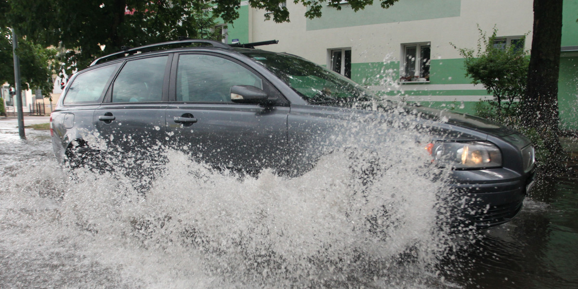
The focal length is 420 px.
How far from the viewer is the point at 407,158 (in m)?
2.60

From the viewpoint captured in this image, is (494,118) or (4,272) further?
(494,118)

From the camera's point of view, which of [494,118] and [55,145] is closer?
[55,145]

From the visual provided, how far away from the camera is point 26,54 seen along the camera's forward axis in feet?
50.1

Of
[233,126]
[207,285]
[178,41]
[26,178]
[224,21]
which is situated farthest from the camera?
[224,21]

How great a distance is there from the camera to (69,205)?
14.9 feet

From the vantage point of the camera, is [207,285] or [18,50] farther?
[18,50]

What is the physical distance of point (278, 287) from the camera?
262 cm

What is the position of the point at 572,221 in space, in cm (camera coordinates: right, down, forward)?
(279, 76, 410)

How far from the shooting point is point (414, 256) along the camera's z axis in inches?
122

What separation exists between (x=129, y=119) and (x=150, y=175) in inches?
24.6

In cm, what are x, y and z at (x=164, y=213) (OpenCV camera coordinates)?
(-105, 58, 353)

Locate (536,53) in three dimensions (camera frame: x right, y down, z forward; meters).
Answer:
(4.16, -1.53, 7.01)

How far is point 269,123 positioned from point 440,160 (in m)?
1.24

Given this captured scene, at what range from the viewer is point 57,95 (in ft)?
154

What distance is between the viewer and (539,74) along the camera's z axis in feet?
22.9

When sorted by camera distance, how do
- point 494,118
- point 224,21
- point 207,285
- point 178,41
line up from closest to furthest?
1. point 207,285
2. point 178,41
3. point 494,118
4. point 224,21

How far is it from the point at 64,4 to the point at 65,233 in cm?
728

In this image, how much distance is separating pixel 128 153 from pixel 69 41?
747 centimetres

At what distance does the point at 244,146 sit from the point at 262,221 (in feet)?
1.98

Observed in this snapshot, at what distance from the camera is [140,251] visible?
3258 millimetres

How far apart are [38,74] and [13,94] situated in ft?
9.24

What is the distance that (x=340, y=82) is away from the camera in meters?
3.90
